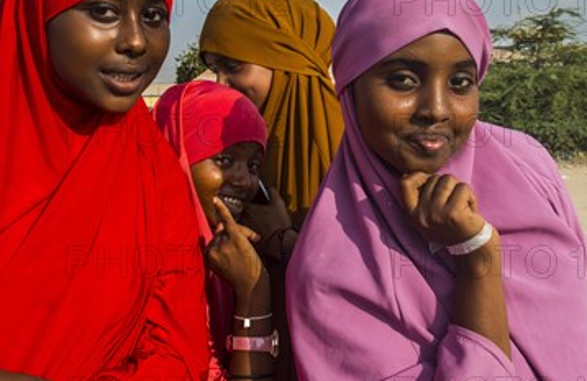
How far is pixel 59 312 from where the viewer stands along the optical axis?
5.30 feet

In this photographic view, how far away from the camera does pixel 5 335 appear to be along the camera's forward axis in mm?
1574

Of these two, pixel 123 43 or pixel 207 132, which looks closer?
pixel 123 43

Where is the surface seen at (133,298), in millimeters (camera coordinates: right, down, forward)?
(-374, 251, 1715)

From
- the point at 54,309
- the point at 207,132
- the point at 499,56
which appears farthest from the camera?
the point at 499,56

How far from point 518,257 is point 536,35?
21614mm

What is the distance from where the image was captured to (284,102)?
2.95 m

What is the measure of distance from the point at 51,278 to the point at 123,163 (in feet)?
1.10

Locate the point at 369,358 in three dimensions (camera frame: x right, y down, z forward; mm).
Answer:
(168, 375, 1693)

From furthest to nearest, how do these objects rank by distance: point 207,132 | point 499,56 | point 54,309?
1. point 499,56
2. point 207,132
3. point 54,309

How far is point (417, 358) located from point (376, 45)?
2.35ft

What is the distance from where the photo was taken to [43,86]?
1.72 m

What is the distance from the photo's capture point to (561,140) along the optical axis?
65.8 ft

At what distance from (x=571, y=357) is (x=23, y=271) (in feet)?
4.04

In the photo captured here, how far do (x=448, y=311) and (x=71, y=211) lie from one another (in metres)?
0.89

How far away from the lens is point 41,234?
163cm

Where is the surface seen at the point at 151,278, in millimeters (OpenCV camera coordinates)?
(-341, 211, 1767)

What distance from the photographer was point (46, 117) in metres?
1.71

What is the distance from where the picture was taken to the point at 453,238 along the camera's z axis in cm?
160

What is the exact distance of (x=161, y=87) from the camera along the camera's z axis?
113 feet

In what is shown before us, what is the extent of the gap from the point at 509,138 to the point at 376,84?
1.49 ft

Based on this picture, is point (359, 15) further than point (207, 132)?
No

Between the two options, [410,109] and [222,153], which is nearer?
[410,109]
